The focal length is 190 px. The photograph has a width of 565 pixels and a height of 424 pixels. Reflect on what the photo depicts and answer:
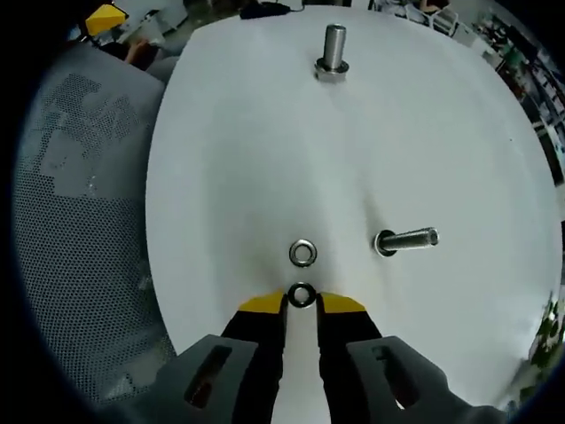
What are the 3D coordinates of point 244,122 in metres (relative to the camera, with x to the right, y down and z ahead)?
(-0.035, -0.079, 0.152)

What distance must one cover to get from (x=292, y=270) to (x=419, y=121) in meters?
0.190

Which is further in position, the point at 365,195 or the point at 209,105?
the point at 209,105

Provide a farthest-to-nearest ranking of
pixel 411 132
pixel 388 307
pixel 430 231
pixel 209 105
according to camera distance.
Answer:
pixel 209 105 > pixel 411 132 > pixel 388 307 > pixel 430 231

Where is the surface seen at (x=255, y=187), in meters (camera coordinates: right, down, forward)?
(-0.020, -0.018, 0.137)

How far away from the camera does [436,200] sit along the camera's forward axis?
122mm

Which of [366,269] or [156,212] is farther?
[156,212]

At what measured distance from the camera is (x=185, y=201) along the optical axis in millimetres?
141

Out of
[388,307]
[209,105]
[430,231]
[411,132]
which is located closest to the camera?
[430,231]

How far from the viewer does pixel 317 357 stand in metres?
0.106

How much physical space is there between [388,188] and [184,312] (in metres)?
0.192

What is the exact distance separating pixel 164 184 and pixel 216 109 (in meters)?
0.088

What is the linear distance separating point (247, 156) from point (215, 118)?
61 mm

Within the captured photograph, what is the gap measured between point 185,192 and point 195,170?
2.0 cm

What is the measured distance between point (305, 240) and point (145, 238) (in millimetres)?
155

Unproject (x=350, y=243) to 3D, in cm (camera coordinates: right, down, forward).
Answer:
(4.7, 2.2, 12.2)

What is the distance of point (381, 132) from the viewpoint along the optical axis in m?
0.139

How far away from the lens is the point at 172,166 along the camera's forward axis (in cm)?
15.0

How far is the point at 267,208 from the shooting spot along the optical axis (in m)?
0.133

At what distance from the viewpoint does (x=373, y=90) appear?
0.497ft

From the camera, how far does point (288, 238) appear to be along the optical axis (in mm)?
127

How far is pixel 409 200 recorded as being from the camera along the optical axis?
12.4 cm

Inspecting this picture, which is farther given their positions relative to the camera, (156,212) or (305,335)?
(156,212)
